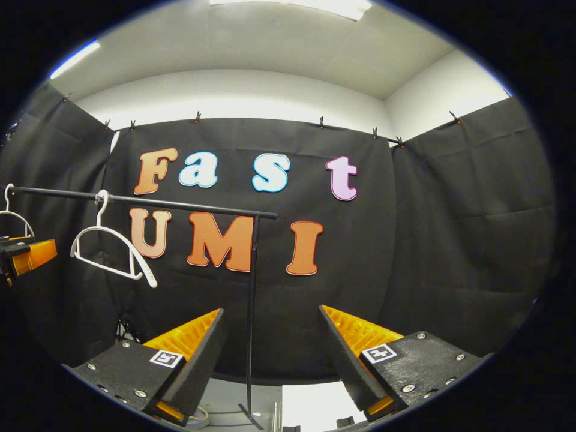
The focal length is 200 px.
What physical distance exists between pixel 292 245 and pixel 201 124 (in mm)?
1085

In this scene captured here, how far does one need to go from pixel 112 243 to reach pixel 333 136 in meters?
1.649

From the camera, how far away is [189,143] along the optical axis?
3.423 feet

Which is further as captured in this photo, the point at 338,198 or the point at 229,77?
the point at 229,77

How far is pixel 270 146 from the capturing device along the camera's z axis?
3.574 feet

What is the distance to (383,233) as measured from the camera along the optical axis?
3.519 feet

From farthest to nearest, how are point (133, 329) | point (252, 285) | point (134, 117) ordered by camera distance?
point (134, 117)
point (133, 329)
point (252, 285)

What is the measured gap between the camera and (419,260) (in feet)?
2.960

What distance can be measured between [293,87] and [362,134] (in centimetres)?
115.8

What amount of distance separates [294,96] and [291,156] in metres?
1.195

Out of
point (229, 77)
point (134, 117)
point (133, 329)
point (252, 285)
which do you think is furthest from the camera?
point (229, 77)

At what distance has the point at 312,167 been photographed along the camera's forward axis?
1.088m

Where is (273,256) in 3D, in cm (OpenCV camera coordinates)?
(-7.4, 24.8, 101.0)

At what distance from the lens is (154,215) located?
927 mm

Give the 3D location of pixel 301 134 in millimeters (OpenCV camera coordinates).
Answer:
(99, -599, 1134)

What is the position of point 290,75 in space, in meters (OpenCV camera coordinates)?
(0.096, -1.884, 1.689)

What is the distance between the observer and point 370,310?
3.286 feet

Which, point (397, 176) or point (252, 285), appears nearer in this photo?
point (252, 285)

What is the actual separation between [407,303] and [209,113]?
6.398 ft

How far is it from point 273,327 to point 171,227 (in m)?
0.904

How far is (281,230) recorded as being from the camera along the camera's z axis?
1.031m

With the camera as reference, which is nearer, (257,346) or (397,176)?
(257,346)

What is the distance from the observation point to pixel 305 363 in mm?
943
